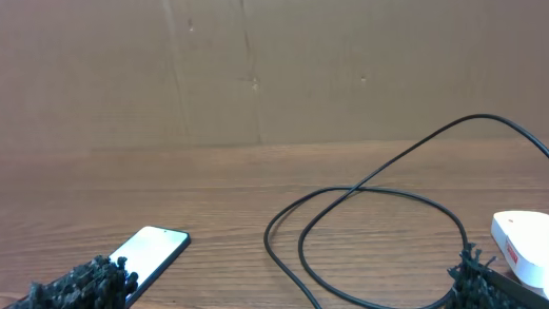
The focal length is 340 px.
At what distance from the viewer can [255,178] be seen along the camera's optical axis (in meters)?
0.549

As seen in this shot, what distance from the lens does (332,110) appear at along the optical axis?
61.8 centimetres

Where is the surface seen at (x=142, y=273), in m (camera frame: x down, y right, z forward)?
(0.128, -0.141, 0.374)

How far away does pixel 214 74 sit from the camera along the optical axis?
63.9 centimetres

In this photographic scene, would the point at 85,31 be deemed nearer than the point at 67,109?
Yes

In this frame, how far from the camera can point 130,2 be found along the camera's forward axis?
618 millimetres

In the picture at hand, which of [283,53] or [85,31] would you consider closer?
[283,53]

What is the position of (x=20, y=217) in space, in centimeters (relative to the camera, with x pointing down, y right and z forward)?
(9.7, -38.7, 53.8)

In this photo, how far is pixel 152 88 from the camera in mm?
679

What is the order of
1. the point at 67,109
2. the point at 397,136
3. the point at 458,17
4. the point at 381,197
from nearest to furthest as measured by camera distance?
1. the point at 381,197
2. the point at 458,17
3. the point at 397,136
4. the point at 67,109

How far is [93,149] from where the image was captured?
770 millimetres

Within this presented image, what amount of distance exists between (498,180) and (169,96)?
58.0cm

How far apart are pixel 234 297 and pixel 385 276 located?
0.150 metres

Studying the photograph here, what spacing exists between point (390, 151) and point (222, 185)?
0.938ft

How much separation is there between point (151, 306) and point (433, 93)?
518 mm

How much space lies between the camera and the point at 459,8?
1.667 ft

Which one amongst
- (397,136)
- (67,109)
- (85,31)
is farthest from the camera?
(67,109)

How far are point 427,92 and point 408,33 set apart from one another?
10.4 cm

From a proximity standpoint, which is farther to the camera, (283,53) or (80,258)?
(283,53)

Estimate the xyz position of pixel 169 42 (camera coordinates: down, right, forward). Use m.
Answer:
(-0.205, -0.192, 0.632)

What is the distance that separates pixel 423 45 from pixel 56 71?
2.310 feet

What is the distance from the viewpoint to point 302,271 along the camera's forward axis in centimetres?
35.5

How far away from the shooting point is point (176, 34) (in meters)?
0.623
